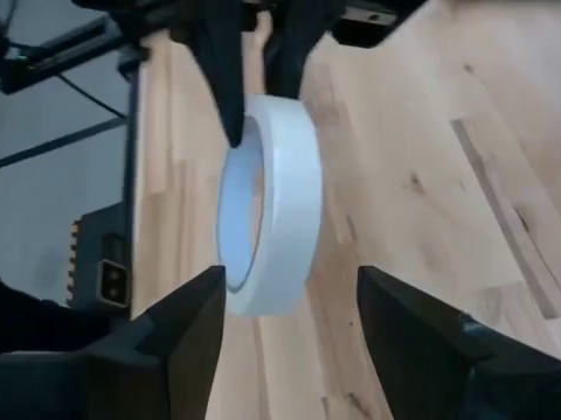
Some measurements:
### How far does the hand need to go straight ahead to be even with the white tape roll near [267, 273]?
Roughly 3.0cm

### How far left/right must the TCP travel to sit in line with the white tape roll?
Left by 0.6cm

